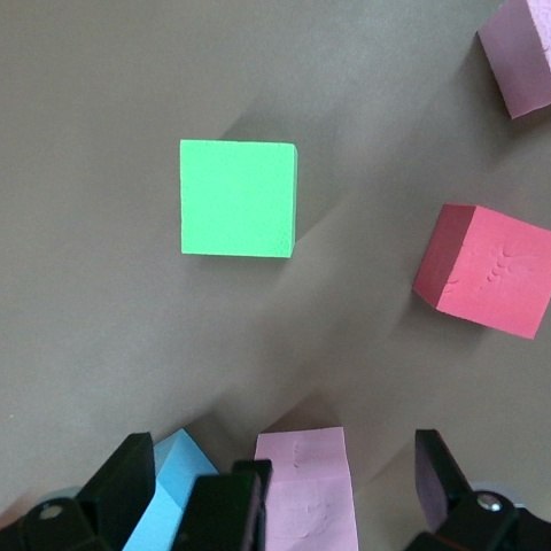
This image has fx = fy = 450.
**Question:** To set a cup down right next to the pink foam cube seen at 490,269, which side of the image should it go on, left or right?
**Answer:** right

**Question:** Sliding the green block seen at 238,184 straight sideways in the image until it meets the pink foam cube seen at 490,269, which direction would it travel: left or right?
**Answer:** right

